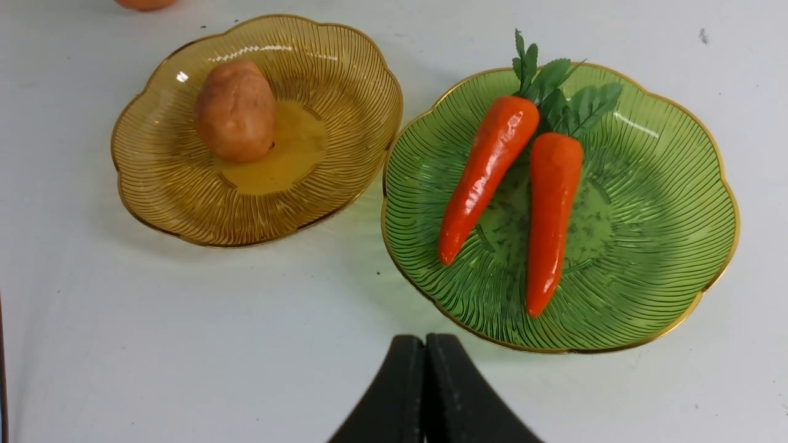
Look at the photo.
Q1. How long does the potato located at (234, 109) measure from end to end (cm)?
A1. Approximately 9.1 cm.

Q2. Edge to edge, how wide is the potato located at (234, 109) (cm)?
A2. Approximately 6.5 cm.

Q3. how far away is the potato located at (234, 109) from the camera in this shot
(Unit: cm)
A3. Approximately 46.6 cm.

